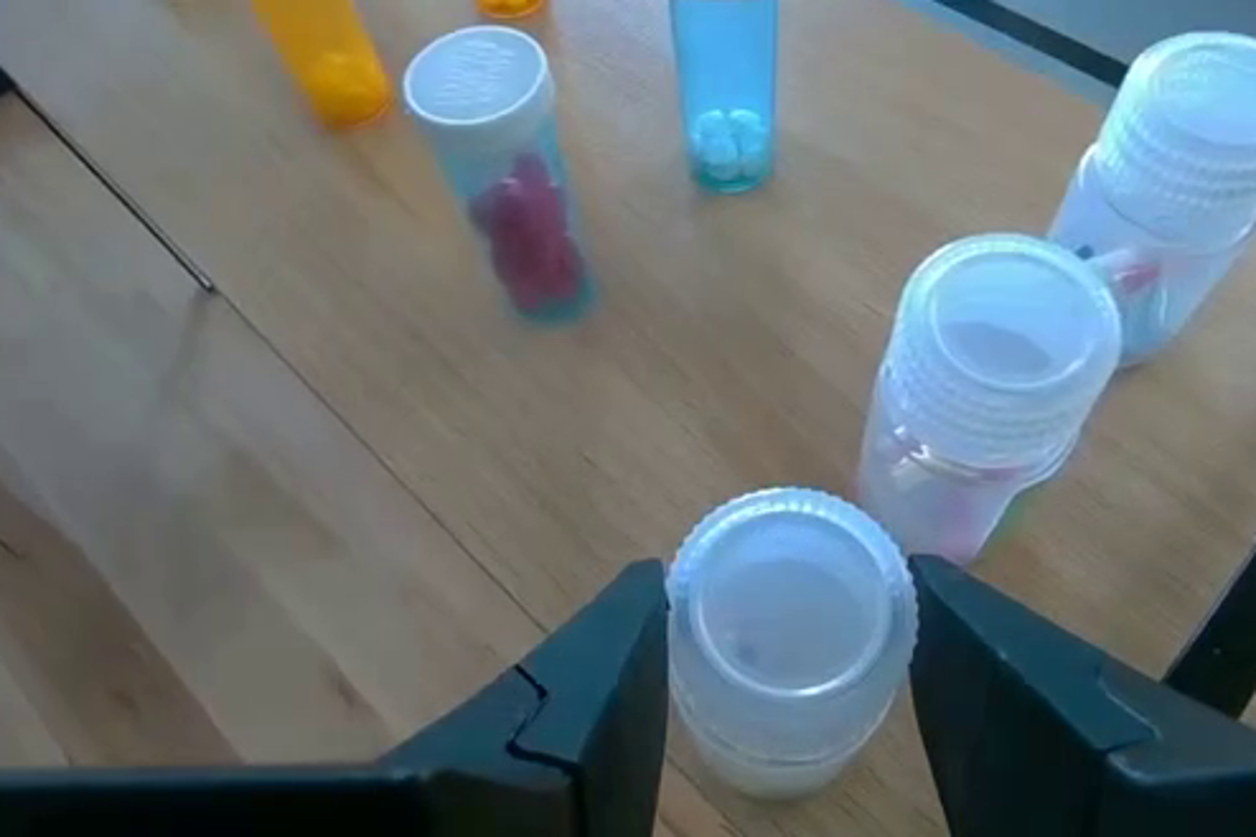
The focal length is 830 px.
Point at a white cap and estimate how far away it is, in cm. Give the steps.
Location: (481, 92)
Opposite edges: (405, 89), (552, 89)
Size in the image = 552 - 405 = 147 px
True size ~ 2.6 cm
Depth = focal length * true size / size in the image = 830 * 2.6 / 147 = 14.7 cm
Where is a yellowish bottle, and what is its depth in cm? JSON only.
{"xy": [339, 57], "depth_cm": 21.5}
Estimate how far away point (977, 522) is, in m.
0.144
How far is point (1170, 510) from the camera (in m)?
0.167
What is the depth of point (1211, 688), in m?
0.118
